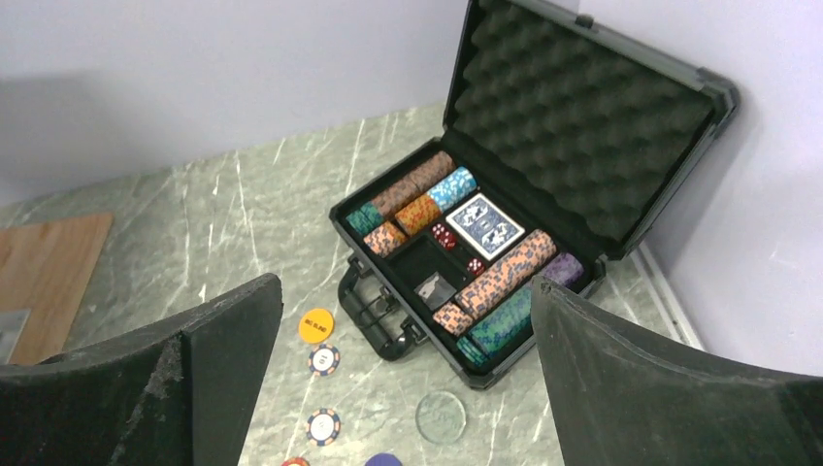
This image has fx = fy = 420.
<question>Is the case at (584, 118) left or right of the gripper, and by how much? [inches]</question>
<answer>right: 7.4 inches</answer>
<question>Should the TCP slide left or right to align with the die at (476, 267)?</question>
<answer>right</answer>
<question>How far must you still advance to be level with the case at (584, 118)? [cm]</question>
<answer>31.4 centimeters</answer>
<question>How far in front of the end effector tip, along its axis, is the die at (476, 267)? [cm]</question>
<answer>23.7 centimeters</answer>
